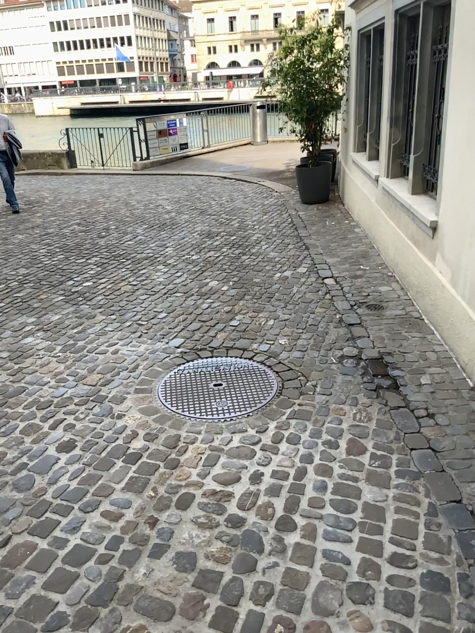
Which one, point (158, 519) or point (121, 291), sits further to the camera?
point (121, 291)

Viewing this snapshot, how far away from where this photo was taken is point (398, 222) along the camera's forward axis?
4.50 metres

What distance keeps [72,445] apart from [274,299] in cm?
221

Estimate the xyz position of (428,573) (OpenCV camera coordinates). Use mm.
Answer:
(652, 899, 1789)

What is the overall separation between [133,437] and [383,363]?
1562 millimetres

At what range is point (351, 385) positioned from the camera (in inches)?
117

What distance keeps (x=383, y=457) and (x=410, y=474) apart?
0.48 feet

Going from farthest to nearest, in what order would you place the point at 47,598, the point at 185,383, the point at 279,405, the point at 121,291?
the point at 121,291
the point at 185,383
the point at 279,405
the point at 47,598

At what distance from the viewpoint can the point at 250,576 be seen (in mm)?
1779

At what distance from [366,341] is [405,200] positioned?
1.63m

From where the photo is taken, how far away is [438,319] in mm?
3494

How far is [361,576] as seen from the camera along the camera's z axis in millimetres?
1777

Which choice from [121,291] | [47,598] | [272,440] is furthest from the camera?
[121,291]

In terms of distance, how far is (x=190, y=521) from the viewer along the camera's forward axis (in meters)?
2.03

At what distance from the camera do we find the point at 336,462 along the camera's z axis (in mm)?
2340

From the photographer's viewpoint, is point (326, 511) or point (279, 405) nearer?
point (326, 511)

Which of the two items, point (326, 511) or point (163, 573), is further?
point (326, 511)

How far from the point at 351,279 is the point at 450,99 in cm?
183

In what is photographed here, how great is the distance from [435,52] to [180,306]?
2823 mm

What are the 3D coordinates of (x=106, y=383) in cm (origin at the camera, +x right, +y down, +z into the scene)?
(-76, 43, 308)

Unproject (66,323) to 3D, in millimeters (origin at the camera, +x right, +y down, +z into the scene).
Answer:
(-1275, 108, 3951)

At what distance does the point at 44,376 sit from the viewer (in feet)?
10.5

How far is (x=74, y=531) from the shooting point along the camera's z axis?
199cm
